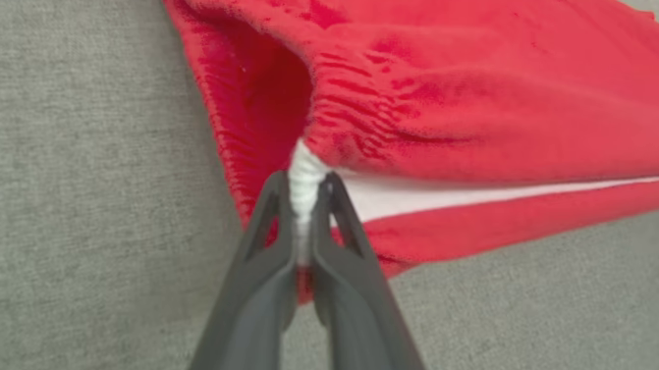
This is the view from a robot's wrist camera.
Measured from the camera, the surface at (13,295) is 5.1 inches away.
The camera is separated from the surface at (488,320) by 7.8 inches.
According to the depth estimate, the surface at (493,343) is 7.7 inches from the camera.
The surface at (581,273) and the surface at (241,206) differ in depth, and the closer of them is the surface at (241,206).
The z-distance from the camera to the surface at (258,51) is 6.5 inches.
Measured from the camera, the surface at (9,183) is 5.4 inches away.
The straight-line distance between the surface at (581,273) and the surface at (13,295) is 8.9 inches.
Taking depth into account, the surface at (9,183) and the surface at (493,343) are 7.1 inches apart.
